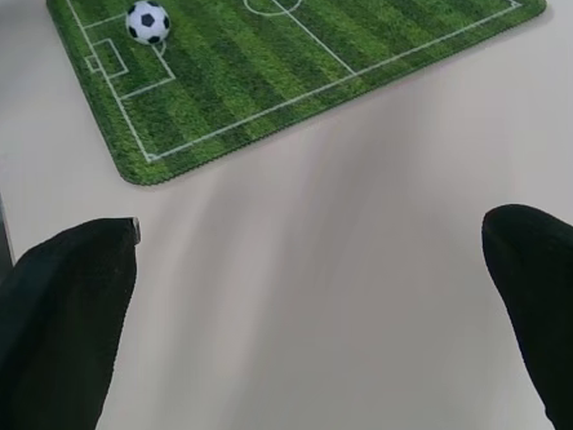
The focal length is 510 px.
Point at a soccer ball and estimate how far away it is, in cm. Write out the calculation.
Pixel: (146, 21)
Edge pixels: (131, 6), (163, 38)
Span in the image = √((163 - 131)² + (38 - 6)²) = 45 px
True span ≈ 2.3 cm
Depth = focal length · true span / span in the image = 510 · 2.3 / 45 = 26.1 cm
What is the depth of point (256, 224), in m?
0.19
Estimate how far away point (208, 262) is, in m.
0.18
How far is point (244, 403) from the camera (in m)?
0.15
